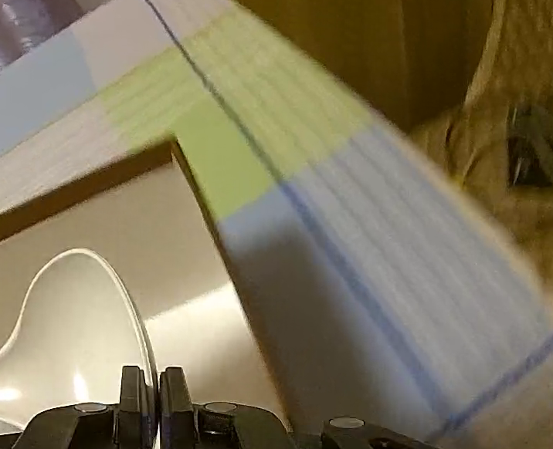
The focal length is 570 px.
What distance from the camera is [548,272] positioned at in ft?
2.09

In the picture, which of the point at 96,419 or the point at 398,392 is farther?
the point at 398,392

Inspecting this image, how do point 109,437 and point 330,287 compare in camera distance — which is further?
point 330,287

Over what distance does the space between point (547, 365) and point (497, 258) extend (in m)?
0.06

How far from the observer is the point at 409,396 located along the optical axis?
0.872ft

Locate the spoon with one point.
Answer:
(29, 358)

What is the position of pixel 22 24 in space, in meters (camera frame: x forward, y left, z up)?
(1.296, 0.622, 0.520)

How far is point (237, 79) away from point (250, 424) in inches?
13.51

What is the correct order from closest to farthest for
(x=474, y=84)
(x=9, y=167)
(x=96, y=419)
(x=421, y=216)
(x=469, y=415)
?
1. (x=96, y=419)
2. (x=469, y=415)
3. (x=421, y=216)
4. (x=9, y=167)
5. (x=474, y=84)

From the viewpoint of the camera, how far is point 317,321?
296 mm

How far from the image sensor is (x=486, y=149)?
723 millimetres

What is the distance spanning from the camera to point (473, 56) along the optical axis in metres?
0.83

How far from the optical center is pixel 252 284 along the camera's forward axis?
1.029ft

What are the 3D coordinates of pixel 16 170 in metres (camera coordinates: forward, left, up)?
(0.417, 0.202, 0.044)

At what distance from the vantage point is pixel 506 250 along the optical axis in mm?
297

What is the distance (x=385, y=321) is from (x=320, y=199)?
0.09 metres

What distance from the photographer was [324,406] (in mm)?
270

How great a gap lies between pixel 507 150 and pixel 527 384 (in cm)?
51.8
